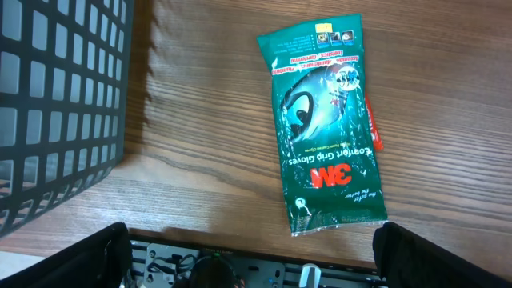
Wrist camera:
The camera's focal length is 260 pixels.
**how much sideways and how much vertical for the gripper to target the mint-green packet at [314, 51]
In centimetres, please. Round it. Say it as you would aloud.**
right seven centimetres, then up three centimetres

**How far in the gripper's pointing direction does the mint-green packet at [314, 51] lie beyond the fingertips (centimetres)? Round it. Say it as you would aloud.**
twenty-nine centimetres

